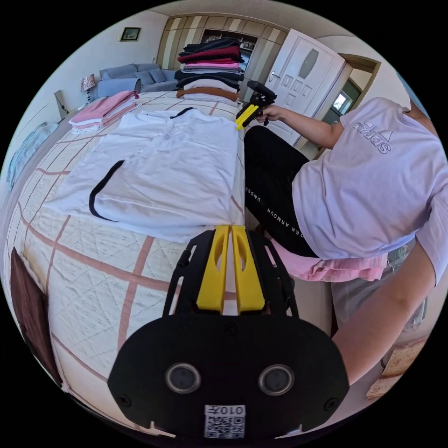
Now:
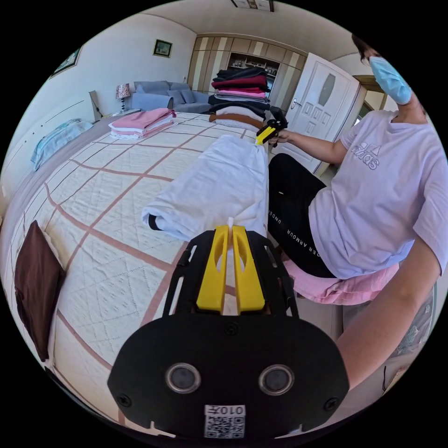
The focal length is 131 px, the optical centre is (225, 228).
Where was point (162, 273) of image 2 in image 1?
[125, 284]
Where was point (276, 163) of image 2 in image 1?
[252, 136]
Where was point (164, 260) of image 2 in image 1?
[125, 269]
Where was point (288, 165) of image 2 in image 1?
[265, 139]
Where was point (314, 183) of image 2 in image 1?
[297, 157]
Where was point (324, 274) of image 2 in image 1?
[309, 253]
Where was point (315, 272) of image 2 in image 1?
[299, 252]
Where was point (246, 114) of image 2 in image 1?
[217, 86]
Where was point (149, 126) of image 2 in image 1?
[108, 113]
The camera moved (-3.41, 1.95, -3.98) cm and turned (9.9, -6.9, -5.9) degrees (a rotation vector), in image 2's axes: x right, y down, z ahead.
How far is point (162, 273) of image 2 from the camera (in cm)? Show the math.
Same point in image 1: (125, 284)
Lens distortion: too large to triangulate
Depth by eye ≈ 18.6 cm
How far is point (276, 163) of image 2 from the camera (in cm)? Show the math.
Same point in image 1: (252, 136)
Lens distortion: too large to triangulate
Depth by eye ≈ 66.8 cm
